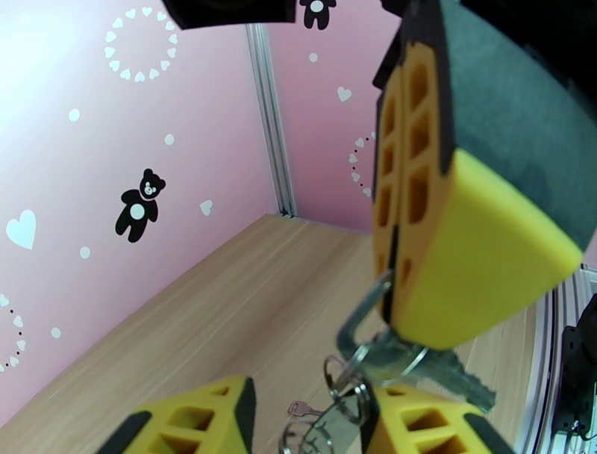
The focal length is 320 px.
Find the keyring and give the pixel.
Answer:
(360, 313)

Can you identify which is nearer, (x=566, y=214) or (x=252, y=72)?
(x=566, y=214)

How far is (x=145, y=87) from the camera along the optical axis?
520 millimetres

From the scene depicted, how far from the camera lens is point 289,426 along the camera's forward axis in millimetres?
324

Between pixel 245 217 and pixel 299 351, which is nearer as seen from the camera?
pixel 299 351

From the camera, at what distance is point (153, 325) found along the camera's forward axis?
0.531m

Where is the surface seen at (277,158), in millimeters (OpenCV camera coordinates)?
(-77, -206, 848)

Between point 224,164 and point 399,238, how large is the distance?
2.385 ft

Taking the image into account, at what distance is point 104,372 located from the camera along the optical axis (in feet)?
1.397

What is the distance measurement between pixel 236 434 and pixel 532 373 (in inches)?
17.82

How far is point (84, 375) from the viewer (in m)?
0.417

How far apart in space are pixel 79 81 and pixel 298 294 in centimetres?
58.4

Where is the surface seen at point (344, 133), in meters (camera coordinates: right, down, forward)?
(0.091, -0.237, 0.716)

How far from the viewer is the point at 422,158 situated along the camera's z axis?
0.051m

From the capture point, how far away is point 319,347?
0.449 meters

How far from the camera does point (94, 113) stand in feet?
1.457

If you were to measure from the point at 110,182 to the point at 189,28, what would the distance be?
0.548m

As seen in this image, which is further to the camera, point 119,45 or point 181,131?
point 181,131
